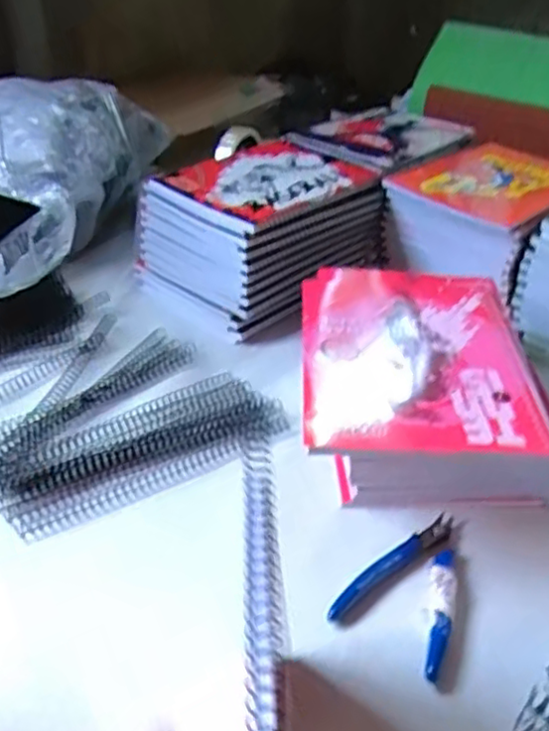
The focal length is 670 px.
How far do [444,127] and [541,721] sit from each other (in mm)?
697

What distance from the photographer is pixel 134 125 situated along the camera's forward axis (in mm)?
840

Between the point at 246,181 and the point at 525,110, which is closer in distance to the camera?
the point at 246,181

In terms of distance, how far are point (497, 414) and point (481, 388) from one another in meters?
0.023

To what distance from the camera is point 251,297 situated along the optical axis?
0.621 meters

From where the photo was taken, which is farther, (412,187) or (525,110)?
(525,110)

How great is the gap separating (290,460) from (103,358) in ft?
0.671

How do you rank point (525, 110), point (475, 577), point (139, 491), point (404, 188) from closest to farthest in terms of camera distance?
point (475, 577), point (139, 491), point (404, 188), point (525, 110)

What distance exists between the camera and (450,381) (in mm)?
432

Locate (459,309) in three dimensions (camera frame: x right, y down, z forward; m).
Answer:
(0.140, -0.042, 0.508)

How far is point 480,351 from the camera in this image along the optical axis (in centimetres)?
46.3

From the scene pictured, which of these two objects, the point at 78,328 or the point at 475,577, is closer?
the point at 475,577

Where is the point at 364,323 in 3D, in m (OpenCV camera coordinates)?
(0.065, -0.030, 0.487)

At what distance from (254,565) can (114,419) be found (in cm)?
30.0

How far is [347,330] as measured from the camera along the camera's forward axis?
0.479 m

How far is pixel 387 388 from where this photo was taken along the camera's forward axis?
0.426 m

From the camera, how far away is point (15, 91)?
645mm

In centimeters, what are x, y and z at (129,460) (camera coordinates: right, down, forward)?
(-10.9, 7.2, 50.0)

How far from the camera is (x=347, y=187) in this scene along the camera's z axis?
66.8 cm

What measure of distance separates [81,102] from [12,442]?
0.391 m

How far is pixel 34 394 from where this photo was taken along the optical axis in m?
0.564

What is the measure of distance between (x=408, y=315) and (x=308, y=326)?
3.05 inches

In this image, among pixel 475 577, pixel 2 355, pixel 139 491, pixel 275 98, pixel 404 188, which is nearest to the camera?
pixel 475 577
